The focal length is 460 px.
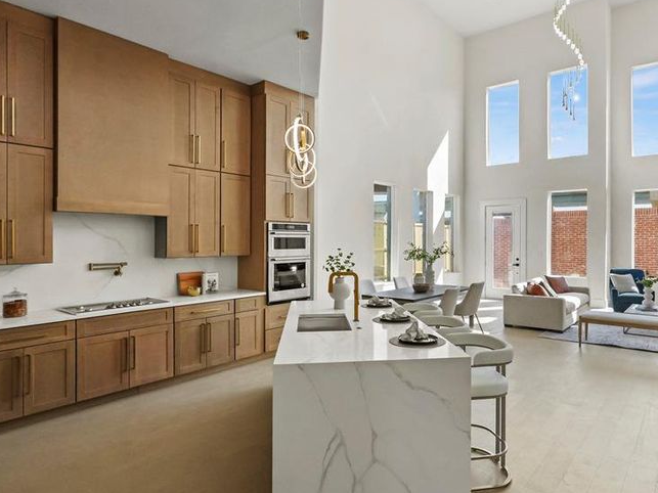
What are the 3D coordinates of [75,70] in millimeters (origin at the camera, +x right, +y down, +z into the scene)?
(-2022, -1422, 3936)

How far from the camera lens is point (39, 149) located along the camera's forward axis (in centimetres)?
382

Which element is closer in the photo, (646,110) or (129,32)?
(129,32)

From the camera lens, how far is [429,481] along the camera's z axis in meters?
2.19

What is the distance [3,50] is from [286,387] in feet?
11.0

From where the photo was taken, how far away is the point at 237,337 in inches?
194

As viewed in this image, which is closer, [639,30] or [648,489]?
[648,489]

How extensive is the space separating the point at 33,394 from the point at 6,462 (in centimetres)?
60

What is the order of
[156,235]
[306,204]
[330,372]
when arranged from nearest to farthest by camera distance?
[330,372] → [156,235] → [306,204]

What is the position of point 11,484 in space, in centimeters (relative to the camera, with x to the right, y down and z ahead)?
(-176, 133, 278)

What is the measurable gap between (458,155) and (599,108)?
9.59ft

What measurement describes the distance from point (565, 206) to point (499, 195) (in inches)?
54.1

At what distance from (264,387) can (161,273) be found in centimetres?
164

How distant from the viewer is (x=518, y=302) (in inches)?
264

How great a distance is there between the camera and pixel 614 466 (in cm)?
255

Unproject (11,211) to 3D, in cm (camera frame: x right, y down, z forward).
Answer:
(-235, -26, 370)

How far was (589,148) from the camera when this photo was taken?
860 cm

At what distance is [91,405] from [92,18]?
3.10 metres

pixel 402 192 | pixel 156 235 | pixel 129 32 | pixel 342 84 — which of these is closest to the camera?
pixel 129 32

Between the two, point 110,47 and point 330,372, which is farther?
point 110,47

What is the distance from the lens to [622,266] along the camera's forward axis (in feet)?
28.3

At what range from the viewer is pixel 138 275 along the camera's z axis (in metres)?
4.75

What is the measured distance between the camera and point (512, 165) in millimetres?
9731
